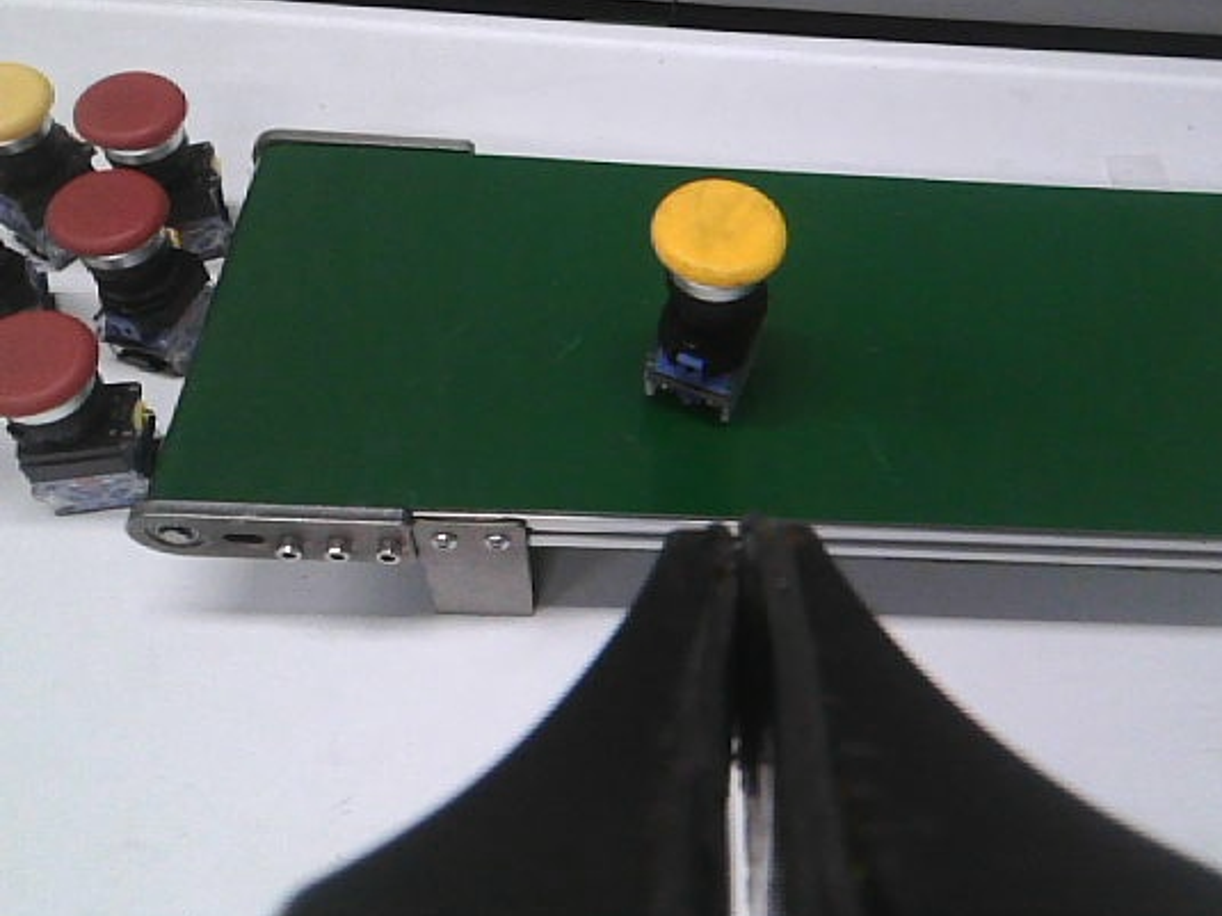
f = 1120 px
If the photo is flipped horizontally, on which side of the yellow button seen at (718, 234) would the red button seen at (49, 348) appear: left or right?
right

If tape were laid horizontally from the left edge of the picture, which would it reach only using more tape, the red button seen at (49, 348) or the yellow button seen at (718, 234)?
the yellow button

